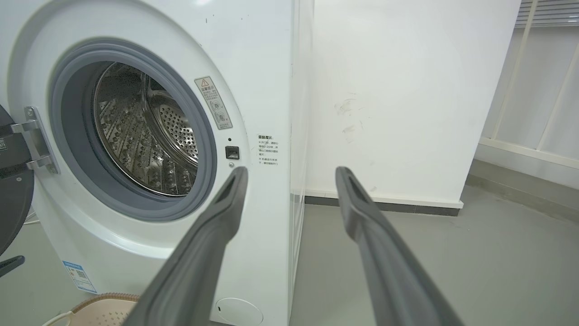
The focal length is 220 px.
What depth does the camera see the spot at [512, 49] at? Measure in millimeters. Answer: Approximately 1047 millimeters.
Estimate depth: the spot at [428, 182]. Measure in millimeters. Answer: Approximately 941 millimeters.
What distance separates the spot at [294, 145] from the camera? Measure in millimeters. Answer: Approximately 358 millimeters.
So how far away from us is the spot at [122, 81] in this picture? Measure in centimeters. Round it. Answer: Approximately 58 centimeters.
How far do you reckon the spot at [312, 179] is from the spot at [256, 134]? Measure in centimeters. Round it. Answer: Approximately 73 centimeters.
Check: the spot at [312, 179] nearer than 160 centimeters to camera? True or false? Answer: True.
